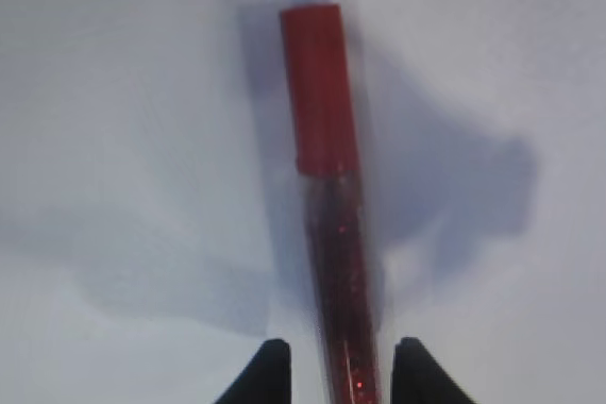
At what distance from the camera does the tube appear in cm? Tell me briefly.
12.4 centimeters, roughly.
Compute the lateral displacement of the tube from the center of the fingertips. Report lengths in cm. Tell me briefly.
It comes to 0.3 centimeters left.
